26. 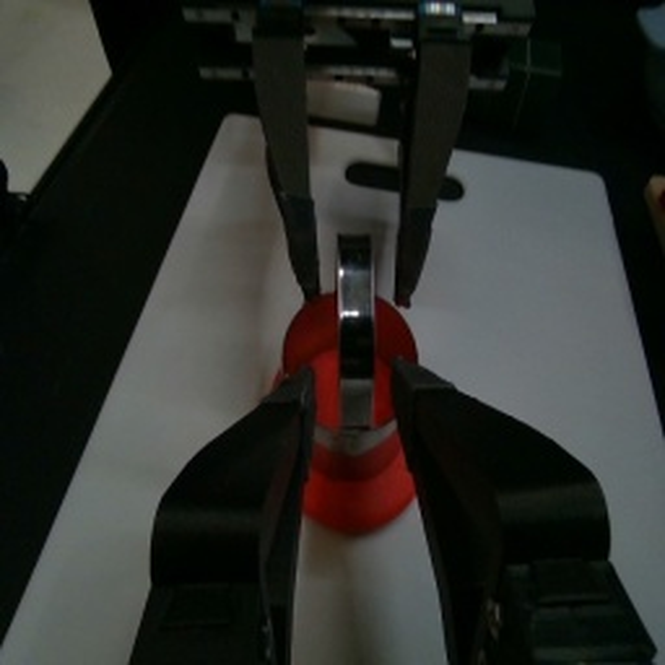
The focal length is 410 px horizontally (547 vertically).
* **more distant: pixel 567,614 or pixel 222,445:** pixel 222,445
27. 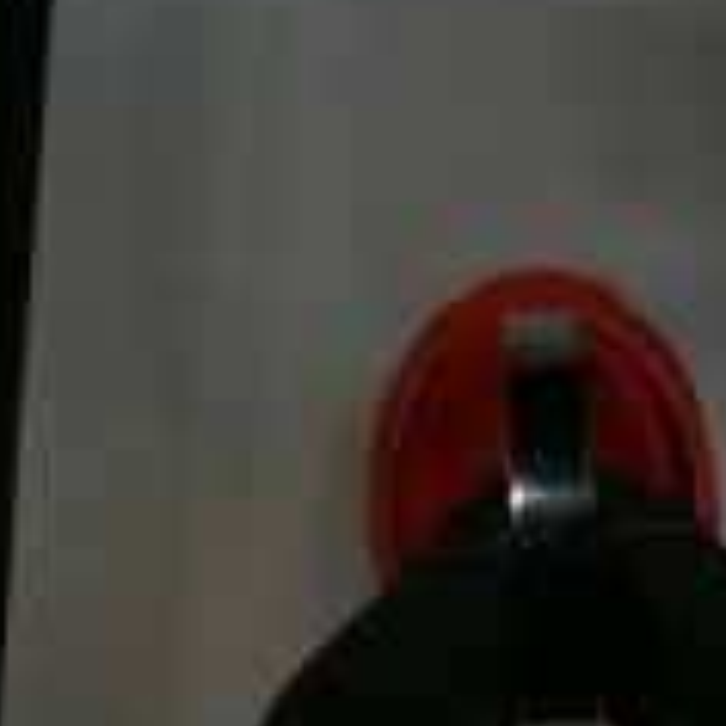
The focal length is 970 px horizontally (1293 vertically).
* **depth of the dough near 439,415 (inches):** 8
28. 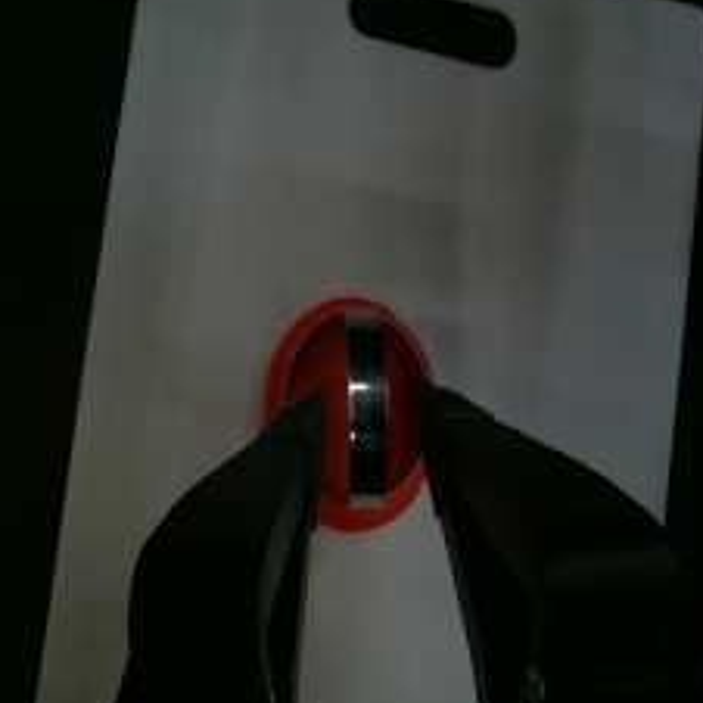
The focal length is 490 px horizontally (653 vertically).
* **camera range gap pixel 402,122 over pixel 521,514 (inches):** 6
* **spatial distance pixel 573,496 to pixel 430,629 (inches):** 6
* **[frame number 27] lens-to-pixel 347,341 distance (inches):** 8
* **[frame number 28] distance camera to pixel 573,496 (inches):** 3
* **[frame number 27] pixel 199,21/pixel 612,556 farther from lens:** pixel 199,21
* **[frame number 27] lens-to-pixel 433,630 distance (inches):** 4
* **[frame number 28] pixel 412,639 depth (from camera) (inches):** 9
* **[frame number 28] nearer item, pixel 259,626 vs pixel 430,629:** pixel 259,626
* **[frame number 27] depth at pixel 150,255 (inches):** 9
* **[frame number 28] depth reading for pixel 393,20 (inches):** 10
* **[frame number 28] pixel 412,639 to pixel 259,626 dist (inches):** 7
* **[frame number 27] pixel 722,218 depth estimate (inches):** 8
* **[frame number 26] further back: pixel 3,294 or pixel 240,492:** pixel 3,294
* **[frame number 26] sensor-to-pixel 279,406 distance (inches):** 4
